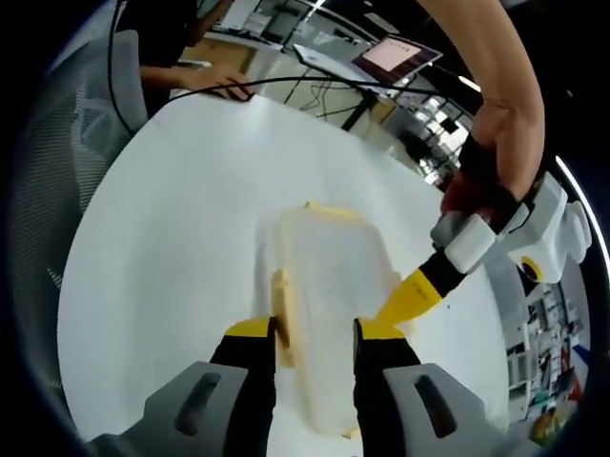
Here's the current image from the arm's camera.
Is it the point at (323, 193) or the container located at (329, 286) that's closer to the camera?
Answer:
The container located at (329, 286), I think.
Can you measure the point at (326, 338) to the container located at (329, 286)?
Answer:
I'd say 6.0 centimeters.
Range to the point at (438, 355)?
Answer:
I'd say 24.3 centimeters.
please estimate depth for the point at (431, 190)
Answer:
The point at (431, 190) sits about 68.2 centimeters away.
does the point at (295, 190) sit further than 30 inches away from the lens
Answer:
No.
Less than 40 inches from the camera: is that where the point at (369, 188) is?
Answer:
Yes.
